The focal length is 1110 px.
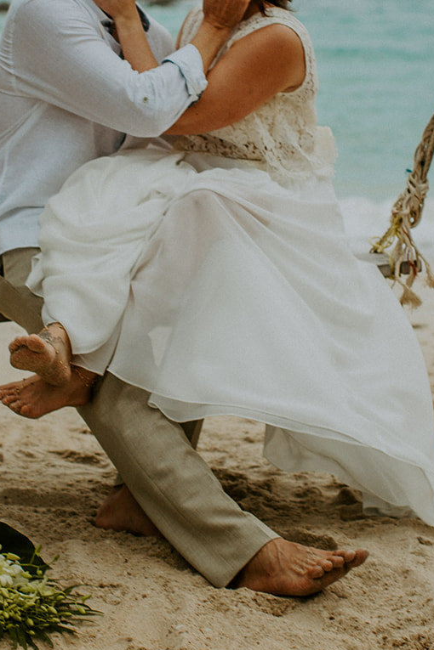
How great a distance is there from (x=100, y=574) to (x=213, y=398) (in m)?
0.48

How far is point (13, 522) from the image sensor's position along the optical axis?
9.30 feet

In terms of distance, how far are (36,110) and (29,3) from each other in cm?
28

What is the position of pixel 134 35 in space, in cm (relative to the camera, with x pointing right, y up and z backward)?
(-21, 73, -274)

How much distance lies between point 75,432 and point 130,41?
1.47m

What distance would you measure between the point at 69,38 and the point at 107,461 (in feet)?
4.50

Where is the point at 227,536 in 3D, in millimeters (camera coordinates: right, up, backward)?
(21, -456, -2494)

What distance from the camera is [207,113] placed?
2755 millimetres

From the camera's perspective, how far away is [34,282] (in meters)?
2.65

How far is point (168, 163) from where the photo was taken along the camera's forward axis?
9.17ft

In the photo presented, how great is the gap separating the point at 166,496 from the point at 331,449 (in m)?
0.44

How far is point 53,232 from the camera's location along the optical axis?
264 cm

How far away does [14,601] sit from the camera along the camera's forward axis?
2285mm

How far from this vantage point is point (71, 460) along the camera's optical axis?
343cm

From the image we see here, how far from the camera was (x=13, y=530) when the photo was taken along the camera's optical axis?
253 centimetres

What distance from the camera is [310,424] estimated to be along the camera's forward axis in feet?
8.24

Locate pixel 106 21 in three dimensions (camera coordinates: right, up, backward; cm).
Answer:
(-29, 80, -285)

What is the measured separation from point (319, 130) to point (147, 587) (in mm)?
1334
